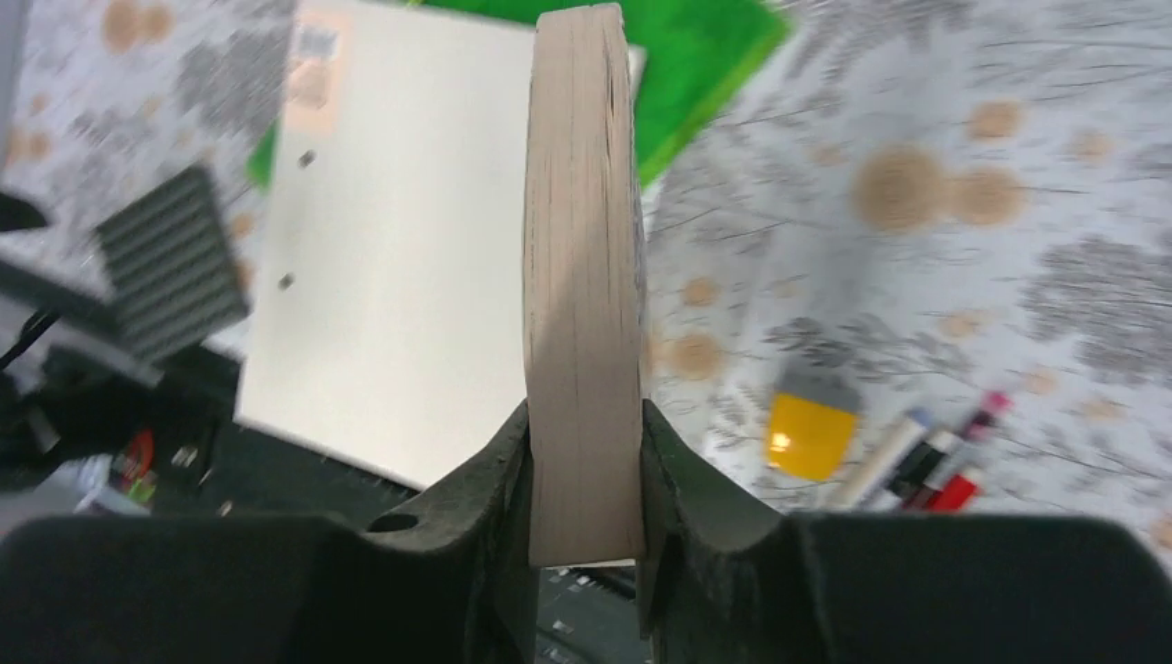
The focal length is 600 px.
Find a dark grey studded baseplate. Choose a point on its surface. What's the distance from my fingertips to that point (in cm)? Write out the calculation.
Where the fingertips would meet: pixel (588, 412), depth: about 14.9 cm
Dark grey studded baseplate: pixel (181, 300), depth: about 47.2 cm
Ahead = object depth - fingertip depth = 47.2 - 14.9 = 32.3 cm
Right of the fingertips: about -32.6 cm
Down from the fingertips: about -4.9 cm
Straight-line distance = sqrt(ahead^2 + right^2 + down^2) = sqrt(32.3^2 + (-32.6)^2 + (-4.9)^2) = 46.2 cm
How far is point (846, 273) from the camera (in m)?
0.33
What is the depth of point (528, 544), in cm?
10.6
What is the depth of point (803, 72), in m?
0.33
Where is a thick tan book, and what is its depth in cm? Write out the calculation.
Location: (583, 220)
Edges: (524, 286), (642, 283)
Apparent size = sqrt((642 - 524)^2 + (286 - 283)^2) = 118 px
Actual size: about 2.4 cm
Depth = focal length * actual size / apparent size = 600 * 2.4 / 118 = 12.2 cm
